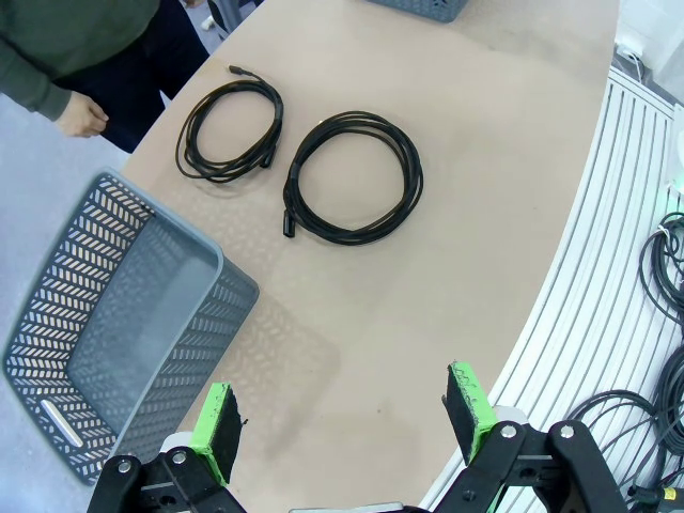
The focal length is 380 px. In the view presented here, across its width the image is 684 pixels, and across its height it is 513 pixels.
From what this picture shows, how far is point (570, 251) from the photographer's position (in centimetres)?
56.2

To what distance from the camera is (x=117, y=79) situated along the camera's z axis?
62.8 cm

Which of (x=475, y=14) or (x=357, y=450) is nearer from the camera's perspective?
(x=357, y=450)

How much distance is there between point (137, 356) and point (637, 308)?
0.773 meters

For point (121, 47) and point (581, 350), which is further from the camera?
point (121, 47)

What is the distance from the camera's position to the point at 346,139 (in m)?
0.474

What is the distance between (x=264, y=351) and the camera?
16.83 inches

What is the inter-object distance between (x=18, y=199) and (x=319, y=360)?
220.4 cm

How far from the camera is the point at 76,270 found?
40.1cm

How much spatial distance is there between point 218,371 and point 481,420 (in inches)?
15.21

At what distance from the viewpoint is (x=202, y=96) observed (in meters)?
0.518

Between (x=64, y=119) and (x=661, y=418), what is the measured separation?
119.0 cm

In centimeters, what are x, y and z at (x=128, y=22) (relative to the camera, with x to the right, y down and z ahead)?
(-42.4, -48.8, 54.1)

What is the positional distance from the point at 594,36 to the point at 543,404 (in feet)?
2.072

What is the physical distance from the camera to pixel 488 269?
1.383 ft

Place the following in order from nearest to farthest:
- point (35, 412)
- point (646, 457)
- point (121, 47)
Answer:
point (35, 412)
point (646, 457)
point (121, 47)

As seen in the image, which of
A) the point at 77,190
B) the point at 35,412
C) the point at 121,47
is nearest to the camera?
the point at 35,412

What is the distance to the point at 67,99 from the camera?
0.530m

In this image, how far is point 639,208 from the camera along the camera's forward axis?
561 mm

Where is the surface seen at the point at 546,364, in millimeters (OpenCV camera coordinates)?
(306, 137, 534)

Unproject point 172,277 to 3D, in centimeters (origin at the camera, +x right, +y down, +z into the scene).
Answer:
(-22.5, 0.1, 45.7)

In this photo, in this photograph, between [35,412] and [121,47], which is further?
[121,47]

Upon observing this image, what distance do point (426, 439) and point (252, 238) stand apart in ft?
1.015
